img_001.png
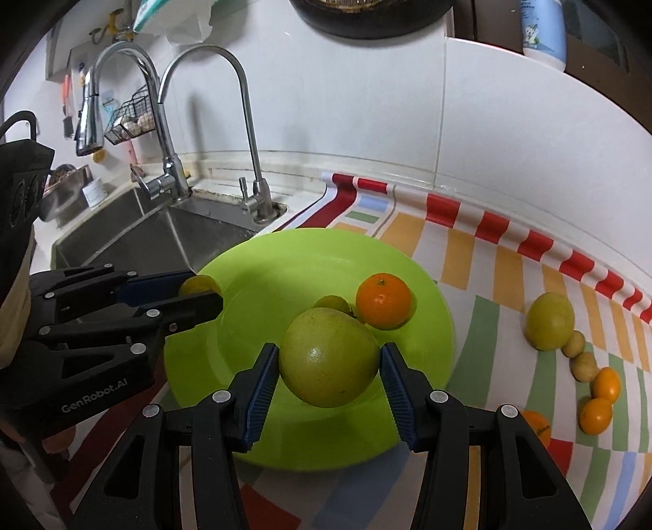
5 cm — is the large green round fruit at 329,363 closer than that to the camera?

no

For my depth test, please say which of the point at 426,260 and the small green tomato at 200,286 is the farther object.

The point at 426,260, I'd say.

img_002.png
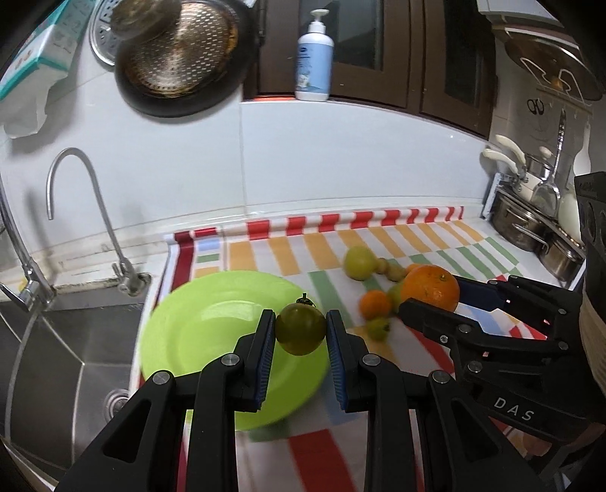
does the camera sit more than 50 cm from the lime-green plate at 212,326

no

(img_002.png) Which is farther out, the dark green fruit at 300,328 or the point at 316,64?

the point at 316,64

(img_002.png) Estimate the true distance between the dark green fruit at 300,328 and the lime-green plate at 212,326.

It comes to 19.2 cm.

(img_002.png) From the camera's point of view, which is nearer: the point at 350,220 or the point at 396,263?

The point at 396,263 sits closer.

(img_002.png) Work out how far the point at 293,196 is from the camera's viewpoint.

I'd say 41.9 cm.

